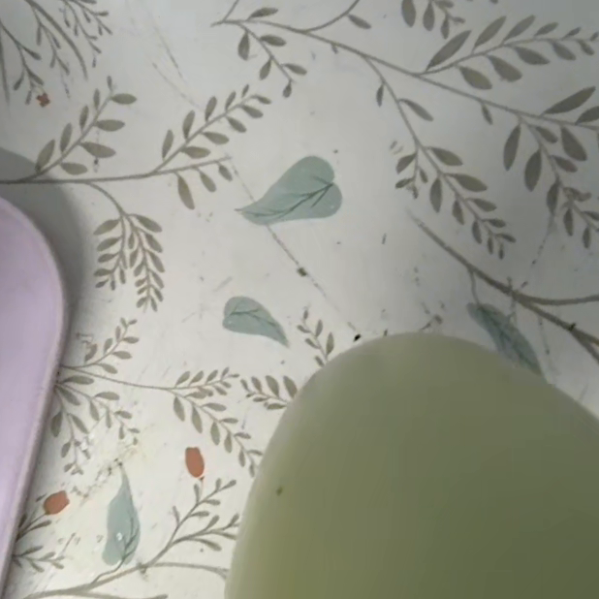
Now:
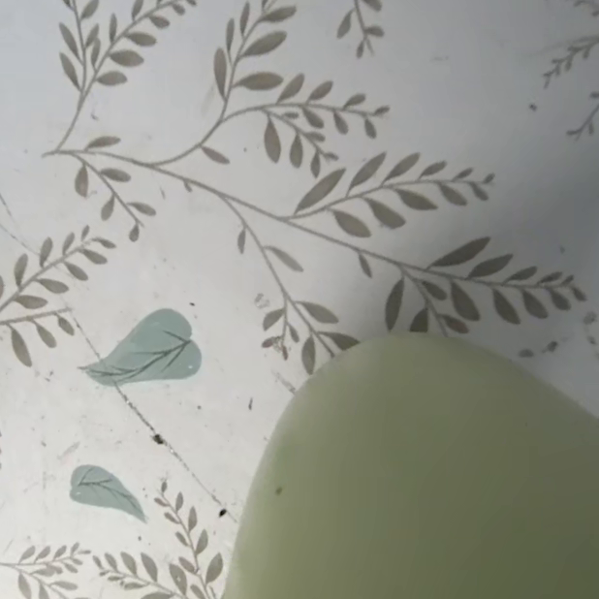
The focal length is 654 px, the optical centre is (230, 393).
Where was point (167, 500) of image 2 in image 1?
[308, 327]
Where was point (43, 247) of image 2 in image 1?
[208, 104]
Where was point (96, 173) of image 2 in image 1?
[256, 39]
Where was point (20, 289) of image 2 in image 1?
[187, 141]
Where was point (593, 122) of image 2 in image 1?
out of view
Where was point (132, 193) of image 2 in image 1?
[286, 56]
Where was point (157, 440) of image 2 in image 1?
[301, 273]
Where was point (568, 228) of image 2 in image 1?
out of view
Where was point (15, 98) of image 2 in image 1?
out of view
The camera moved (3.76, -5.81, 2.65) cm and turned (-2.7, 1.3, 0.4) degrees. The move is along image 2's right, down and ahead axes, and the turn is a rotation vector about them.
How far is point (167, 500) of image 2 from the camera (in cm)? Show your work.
Same point in image 1: (308, 327)
Lens distortion: small, but non-square pixels can throw off triangulation
Depth: about 18.3 cm
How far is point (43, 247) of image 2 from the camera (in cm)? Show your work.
Same point in image 1: (208, 104)
Lens distortion: small, but non-square pixels can throw off triangulation
Depth: about 17.3 cm
